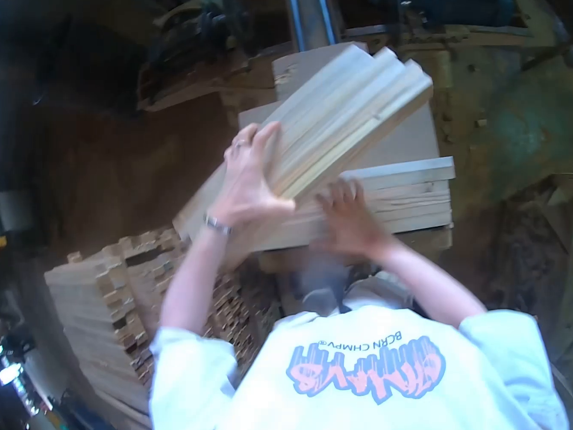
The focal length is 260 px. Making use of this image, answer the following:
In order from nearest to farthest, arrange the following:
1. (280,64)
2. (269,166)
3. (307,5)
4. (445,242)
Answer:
(269,166)
(445,242)
(280,64)
(307,5)

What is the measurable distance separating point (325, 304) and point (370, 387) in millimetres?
310

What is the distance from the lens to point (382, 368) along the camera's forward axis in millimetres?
262

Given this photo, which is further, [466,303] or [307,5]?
[307,5]

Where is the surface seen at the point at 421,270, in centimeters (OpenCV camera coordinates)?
(21.1, 9.0, 37.1)

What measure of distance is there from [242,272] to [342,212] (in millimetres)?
763

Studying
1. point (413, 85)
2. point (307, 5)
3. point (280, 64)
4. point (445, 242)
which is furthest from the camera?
point (307, 5)

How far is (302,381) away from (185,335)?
0.19 metres

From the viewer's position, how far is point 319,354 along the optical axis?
0.994ft

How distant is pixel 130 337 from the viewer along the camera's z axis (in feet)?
1.73

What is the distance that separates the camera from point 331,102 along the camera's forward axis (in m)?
0.36

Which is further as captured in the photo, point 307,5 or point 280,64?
point 307,5

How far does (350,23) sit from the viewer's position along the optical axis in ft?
2.65

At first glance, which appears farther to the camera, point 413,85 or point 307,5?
point 307,5

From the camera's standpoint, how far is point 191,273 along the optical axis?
1.182 feet

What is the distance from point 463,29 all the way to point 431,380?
1.06 m

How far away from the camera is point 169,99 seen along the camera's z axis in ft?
3.65

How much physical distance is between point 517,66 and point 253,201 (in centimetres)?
165.8

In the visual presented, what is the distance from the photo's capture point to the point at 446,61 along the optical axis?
916 millimetres

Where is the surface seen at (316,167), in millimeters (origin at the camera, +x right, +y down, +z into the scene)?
(42, -67, 362)

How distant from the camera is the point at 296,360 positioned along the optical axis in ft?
0.98

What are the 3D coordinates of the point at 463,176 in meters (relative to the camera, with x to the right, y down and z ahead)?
(0.908, -0.200, 1.127)

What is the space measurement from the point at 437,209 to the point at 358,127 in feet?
0.88
